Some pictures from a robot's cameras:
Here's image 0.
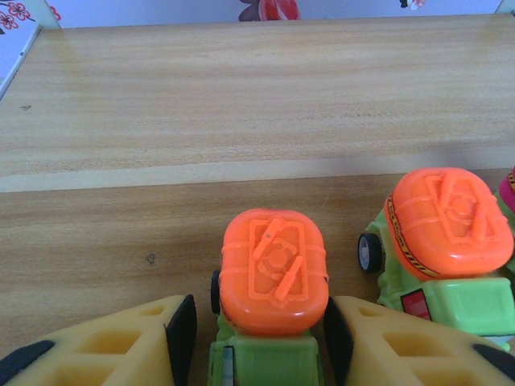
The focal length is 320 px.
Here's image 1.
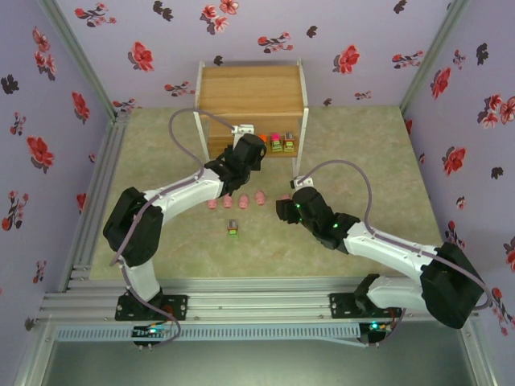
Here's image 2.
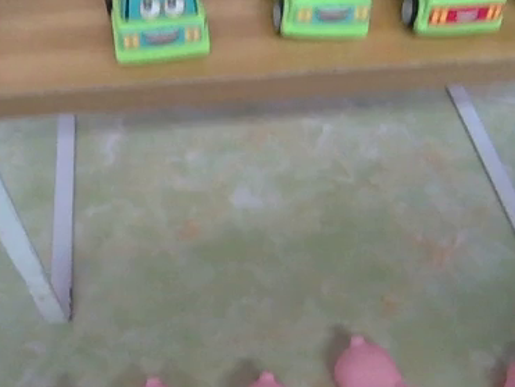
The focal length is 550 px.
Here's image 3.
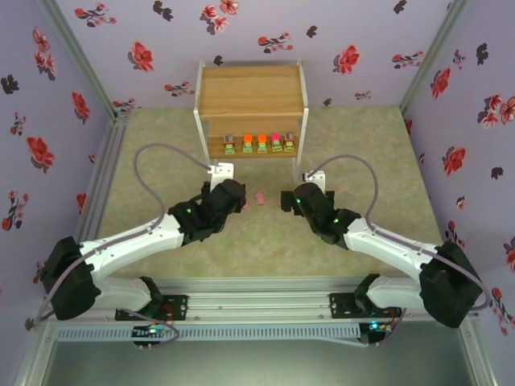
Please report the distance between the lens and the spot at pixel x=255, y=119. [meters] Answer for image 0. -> 0.145 metres
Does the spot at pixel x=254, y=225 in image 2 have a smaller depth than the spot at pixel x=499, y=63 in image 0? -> no
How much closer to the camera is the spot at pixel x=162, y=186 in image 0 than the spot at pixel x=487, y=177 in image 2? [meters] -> 0.251 metres
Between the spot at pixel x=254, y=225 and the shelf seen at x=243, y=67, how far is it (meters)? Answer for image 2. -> 0.168 metres
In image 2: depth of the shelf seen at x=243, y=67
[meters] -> 0.180 metres
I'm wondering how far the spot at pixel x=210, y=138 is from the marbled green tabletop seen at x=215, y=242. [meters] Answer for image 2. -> 0.083 metres
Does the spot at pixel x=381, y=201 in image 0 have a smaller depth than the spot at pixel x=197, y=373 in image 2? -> yes
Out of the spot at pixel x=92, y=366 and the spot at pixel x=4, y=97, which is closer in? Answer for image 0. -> the spot at pixel x=92, y=366
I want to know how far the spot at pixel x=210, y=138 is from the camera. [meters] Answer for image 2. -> 0.376 metres
